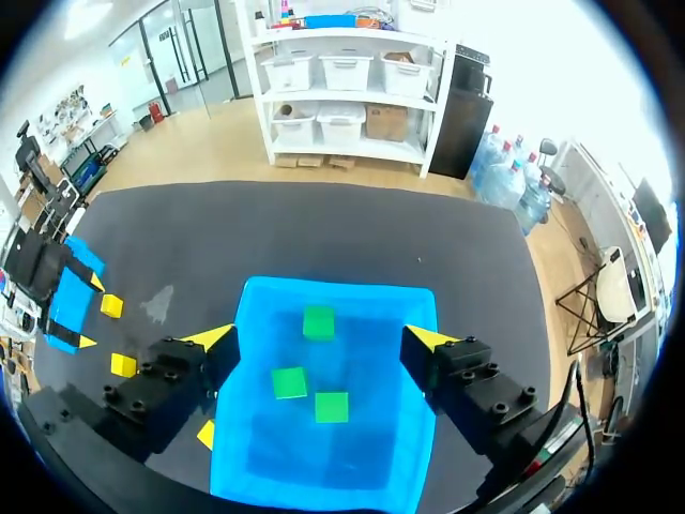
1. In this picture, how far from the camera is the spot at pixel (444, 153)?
127.8 cm
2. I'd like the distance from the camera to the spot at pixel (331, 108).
127.2 cm
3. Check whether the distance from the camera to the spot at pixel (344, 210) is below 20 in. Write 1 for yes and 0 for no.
1
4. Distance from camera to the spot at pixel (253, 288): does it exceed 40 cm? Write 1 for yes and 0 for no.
0
